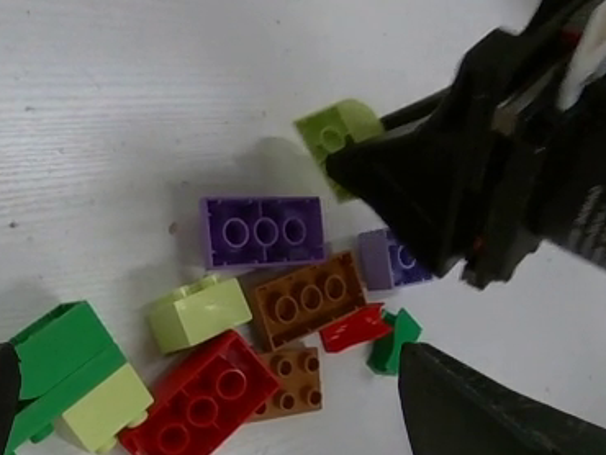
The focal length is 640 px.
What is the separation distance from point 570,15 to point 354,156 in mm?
98

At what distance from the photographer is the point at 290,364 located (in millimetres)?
300

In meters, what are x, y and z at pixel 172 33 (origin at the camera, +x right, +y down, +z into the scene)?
(-0.061, -0.090, 0.302)

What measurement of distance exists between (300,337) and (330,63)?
0.152 metres

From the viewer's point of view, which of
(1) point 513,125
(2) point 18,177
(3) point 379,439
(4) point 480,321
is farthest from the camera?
(4) point 480,321

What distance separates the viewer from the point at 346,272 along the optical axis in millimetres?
334

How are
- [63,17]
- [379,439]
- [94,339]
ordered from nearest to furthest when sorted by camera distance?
1. [94,339]
2. [63,17]
3. [379,439]

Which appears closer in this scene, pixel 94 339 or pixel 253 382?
pixel 94 339

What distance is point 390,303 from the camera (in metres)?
0.362

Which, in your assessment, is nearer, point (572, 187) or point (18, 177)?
point (572, 187)

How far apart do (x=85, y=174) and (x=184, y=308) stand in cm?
7.2

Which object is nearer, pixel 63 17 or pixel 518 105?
pixel 518 105

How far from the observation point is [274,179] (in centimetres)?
32.5

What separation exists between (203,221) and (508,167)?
0.407ft

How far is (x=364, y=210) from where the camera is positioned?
0.359 m

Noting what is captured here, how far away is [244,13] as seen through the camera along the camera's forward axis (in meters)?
0.330

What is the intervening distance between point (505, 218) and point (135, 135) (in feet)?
0.517

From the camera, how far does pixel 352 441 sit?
33.3 centimetres

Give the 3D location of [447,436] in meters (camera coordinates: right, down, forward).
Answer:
(0.026, 0.038, 0.116)

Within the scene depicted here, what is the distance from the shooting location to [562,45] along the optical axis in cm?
21.4

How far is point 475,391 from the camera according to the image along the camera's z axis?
10.8 cm

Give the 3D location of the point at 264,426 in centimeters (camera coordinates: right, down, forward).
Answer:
(-1.8, 9.6, 30.1)
